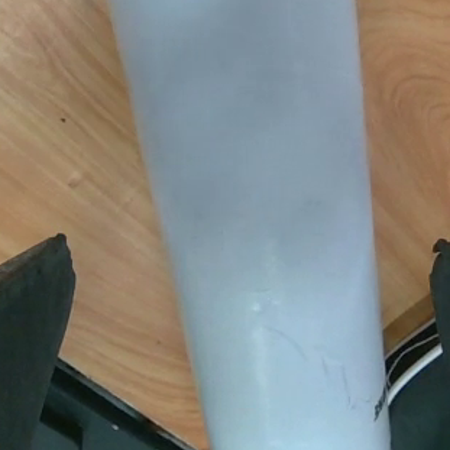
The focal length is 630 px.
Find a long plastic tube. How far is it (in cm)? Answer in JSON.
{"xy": [239, 191], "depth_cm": 15.7}
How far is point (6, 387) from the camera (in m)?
0.110
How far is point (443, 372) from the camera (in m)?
0.244
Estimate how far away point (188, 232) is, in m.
0.168
